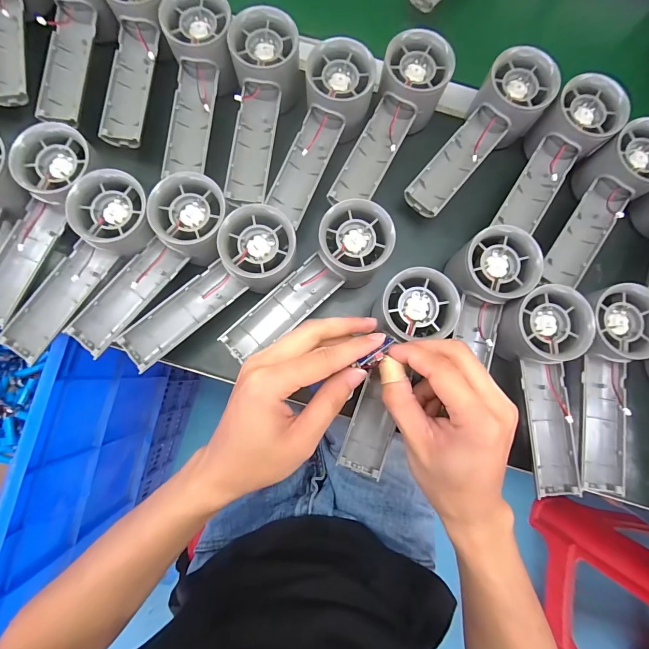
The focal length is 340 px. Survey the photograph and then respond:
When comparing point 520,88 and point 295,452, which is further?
point 520,88

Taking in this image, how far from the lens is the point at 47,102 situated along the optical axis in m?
0.296

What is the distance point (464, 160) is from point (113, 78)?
1.034 feet

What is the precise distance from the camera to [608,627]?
3.181 ft

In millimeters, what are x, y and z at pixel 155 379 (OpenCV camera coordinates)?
(-335, 109, 683)

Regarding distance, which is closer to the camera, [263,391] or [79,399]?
[263,391]

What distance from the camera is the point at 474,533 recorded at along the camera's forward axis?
0.226 metres

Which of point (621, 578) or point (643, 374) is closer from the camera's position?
point (643, 374)

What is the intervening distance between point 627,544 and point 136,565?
1001 millimetres

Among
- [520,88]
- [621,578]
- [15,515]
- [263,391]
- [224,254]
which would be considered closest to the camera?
[263,391]

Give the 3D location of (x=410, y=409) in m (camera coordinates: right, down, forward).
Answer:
(0.056, 0.055, 0.225)

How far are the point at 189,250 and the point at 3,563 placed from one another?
1.343 ft

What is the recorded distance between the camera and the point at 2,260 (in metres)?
0.275

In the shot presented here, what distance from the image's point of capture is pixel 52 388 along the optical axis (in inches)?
15.36

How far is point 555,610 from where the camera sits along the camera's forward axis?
827 mm

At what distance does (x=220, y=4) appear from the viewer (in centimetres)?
28.4

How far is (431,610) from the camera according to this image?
359mm

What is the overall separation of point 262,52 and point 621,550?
3.676ft

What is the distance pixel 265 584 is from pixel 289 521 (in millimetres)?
73

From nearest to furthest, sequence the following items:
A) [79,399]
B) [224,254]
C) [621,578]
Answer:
[224,254], [79,399], [621,578]

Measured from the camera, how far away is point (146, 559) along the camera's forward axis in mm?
242

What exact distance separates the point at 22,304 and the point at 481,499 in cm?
35.9

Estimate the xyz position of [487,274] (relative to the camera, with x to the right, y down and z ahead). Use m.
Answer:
(0.127, -0.039, 0.270)
